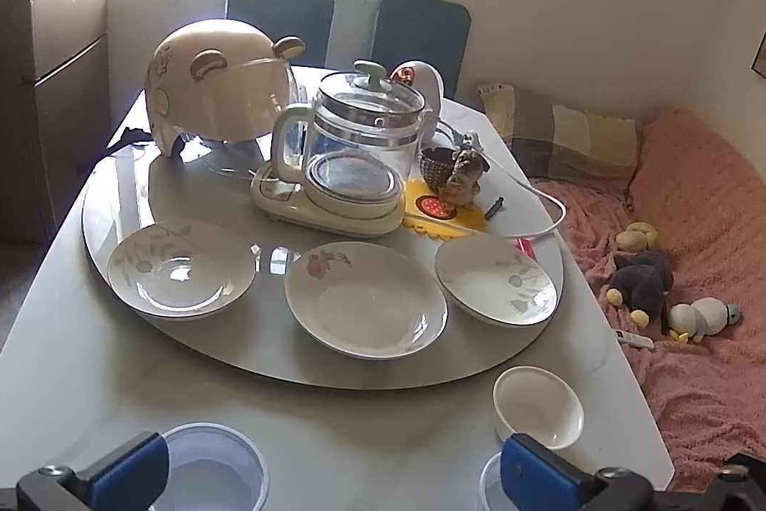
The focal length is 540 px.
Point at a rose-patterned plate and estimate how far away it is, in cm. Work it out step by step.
Position in the image: (362, 299)
Edge pixels: (286, 274), (443, 326)
Span in pixels = √((443 - 286)² + (326 - 274)²) = 165 px
Physical span ≈ 20.2 cm
Depth = focal length × physical span / span in pixels = 540 × 20.2 / 165 = 66.1 cm
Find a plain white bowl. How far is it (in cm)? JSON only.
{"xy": [534, 402], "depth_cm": 63.5}
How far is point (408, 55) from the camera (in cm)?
180.2
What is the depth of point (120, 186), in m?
0.81
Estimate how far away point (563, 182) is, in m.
1.91
